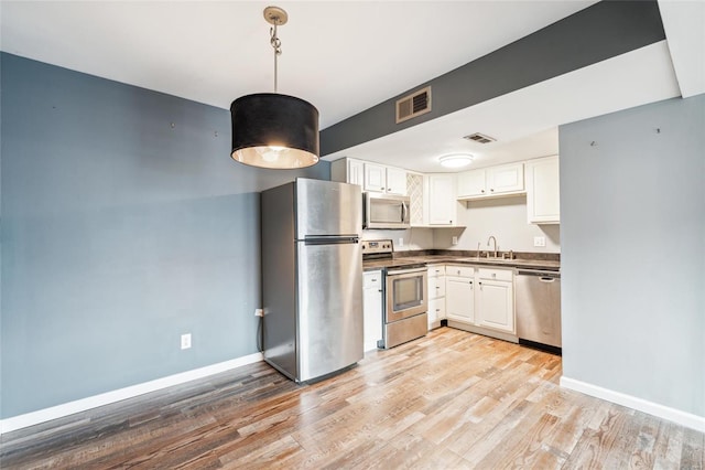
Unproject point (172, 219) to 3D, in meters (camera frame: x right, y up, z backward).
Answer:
(-1.60, 0.14, -2.71)

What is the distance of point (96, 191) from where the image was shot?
2377 mm

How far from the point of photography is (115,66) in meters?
2.28

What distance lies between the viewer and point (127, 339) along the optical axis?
247cm

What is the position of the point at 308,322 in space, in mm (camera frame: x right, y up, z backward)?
(-381, -767, -2672)

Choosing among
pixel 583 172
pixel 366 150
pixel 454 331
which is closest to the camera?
pixel 583 172

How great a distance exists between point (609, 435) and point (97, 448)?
10.5 feet

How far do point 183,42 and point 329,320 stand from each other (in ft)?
7.79

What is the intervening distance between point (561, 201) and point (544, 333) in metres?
1.58

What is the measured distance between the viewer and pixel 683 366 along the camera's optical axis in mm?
2057

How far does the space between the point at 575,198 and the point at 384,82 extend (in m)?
1.83

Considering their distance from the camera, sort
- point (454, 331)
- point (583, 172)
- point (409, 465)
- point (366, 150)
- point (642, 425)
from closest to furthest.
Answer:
point (409, 465) → point (642, 425) → point (583, 172) → point (366, 150) → point (454, 331)

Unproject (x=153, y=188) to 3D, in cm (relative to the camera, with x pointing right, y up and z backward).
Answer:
(-171, 40, -263)

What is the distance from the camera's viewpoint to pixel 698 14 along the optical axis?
4.03ft

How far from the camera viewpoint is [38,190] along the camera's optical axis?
7.13 ft

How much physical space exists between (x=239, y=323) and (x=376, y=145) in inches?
90.3

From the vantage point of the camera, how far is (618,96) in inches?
81.7

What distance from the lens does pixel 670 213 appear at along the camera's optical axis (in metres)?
2.10

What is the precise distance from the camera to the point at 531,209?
147 inches

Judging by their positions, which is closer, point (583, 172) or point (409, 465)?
point (409, 465)

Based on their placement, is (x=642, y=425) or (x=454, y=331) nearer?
(x=642, y=425)

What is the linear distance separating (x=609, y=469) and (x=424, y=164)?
330 cm

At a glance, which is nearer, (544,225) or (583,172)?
(583,172)
